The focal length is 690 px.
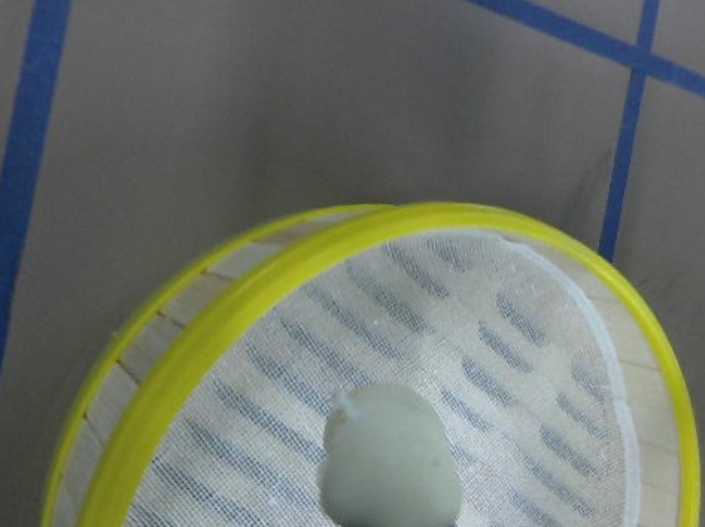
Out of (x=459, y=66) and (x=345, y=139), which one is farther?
(x=459, y=66)

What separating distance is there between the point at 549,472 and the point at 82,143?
20.3 centimetres

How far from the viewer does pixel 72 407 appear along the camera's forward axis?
0.685ft

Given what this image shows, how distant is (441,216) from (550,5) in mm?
142

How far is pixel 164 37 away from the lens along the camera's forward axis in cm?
21.6

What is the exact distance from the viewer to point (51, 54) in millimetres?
200

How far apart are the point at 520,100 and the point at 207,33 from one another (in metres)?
0.132

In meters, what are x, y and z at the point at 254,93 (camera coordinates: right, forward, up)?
(-0.033, 0.231, 0.057)

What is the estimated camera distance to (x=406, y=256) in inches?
9.05

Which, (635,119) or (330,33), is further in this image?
(635,119)

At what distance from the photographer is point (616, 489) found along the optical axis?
27.3 centimetres

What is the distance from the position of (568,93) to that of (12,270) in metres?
0.228

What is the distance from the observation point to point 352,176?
9.88 inches

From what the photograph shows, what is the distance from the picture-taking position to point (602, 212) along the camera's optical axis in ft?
1.026

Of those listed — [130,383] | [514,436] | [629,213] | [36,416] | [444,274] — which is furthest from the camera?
[629,213]

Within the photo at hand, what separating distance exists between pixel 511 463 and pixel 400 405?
126mm

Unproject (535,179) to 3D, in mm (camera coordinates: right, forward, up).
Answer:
(77, 292, 36)

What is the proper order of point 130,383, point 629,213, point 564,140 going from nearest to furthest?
point 130,383
point 564,140
point 629,213

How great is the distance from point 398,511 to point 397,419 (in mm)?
21

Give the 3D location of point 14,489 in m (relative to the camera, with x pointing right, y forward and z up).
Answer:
(-0.102, 0.205, -0.068)

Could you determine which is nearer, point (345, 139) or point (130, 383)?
point (130, 383)

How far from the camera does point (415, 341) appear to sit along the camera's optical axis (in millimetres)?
237

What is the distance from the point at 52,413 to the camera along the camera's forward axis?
0.209 m
